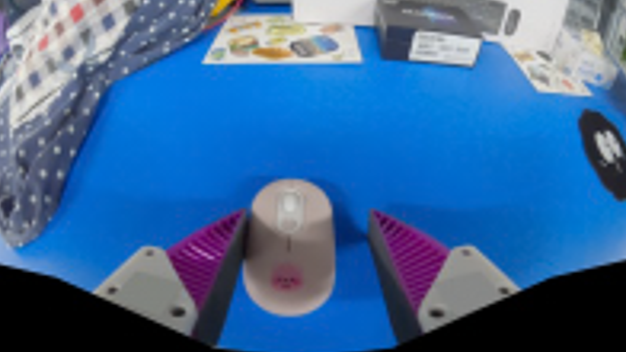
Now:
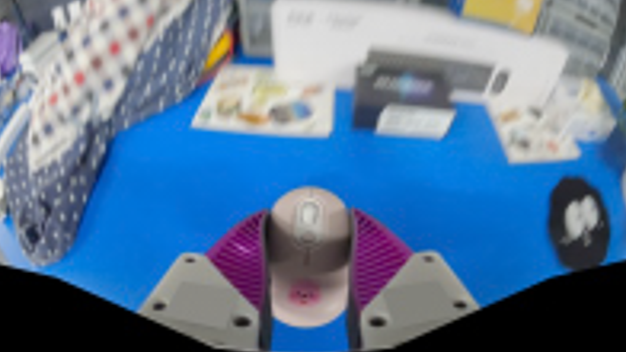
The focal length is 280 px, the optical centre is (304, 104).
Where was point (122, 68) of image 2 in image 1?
[126, 4]
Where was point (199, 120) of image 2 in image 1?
[211, 59]
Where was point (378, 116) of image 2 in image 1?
[410, 41]
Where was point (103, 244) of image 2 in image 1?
[93, 203]
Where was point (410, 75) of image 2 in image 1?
[431, 8]
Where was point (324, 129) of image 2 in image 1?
[353, 59]
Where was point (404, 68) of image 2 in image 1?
[424, 3]
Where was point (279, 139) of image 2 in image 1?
[304, 72]
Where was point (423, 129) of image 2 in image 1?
[454, 55]
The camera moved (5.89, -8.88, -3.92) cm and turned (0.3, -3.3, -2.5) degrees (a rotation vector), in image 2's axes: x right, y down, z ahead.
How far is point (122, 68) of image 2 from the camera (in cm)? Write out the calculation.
Same point in image 1: (126, 4)
Lens distortion: too large to triangulate
Depth by eye ≈ 35.8 cm
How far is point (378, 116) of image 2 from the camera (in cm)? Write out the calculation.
Same point in image 1: (410, 41)
Lens distortion: too large to triangulate
Depth by eye ≈ 36.8 cm
